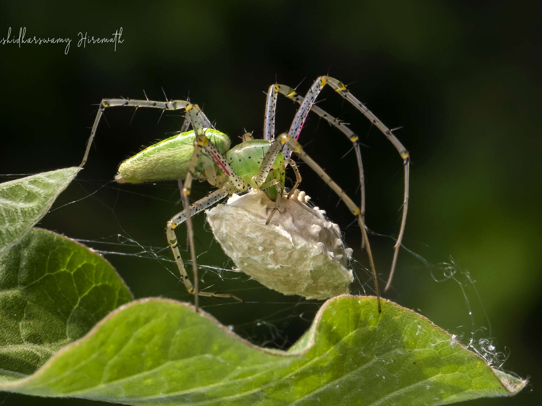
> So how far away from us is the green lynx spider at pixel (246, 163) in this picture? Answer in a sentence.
From where the picture was taken, the green lynx spider at pixel (246, 163) is about 64 mm away.
